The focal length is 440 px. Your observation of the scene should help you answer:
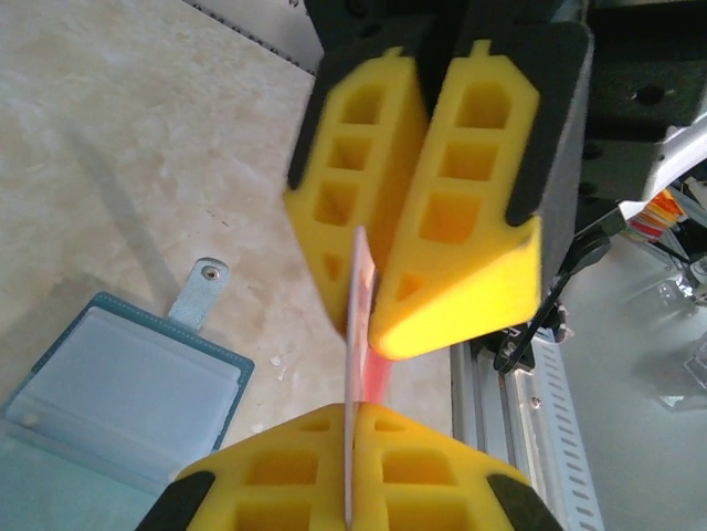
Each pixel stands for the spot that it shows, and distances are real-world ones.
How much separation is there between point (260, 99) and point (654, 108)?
0.440m

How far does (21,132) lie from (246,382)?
24.3 centimetres

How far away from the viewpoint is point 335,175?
0.098 meters

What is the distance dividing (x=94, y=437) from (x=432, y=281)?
0.673 ft

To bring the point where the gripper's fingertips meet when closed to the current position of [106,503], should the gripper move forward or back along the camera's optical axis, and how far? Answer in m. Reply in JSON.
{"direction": "forward", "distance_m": 0.102}

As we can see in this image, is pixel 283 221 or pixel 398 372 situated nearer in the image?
pixel 398 372

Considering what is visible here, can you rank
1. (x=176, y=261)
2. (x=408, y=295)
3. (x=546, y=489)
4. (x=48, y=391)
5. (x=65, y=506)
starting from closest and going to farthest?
(x=408, y=295) → (x=65, y=506) → (x=48, y=391) → (x=176, y=261) → (x=546, y=489)

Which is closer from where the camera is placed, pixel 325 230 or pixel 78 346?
pixel 325 230

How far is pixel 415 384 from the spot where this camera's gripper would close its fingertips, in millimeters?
253

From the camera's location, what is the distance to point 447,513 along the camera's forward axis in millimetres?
59

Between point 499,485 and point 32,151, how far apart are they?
36.0cm

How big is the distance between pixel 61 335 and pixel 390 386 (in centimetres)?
21.4

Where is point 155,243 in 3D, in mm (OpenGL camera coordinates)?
(-134, 18, -303)

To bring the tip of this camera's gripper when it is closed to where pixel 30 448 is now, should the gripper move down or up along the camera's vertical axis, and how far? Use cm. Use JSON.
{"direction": "down", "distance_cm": 4.7}

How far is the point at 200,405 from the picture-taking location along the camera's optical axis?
0.243m

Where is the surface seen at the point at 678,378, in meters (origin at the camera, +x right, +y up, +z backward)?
(0.415, -0.136, -0.535)

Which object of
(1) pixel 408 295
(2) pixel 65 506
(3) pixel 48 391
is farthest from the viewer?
(3) pixel 48 391

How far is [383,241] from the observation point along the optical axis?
95mm

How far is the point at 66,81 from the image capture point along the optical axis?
35.8cm

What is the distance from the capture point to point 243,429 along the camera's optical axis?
254mm

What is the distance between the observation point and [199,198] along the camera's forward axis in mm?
349

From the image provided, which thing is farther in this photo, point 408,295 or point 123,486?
point 123,486

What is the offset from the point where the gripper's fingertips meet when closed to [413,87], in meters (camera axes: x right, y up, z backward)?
(0.014, 0.074, -0.002)

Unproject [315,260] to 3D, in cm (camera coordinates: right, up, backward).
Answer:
(-0.7, 0.2, -9.5)

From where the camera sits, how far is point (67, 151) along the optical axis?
1.036ft

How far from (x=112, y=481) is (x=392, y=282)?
0.193 metres

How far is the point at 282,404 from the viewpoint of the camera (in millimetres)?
275
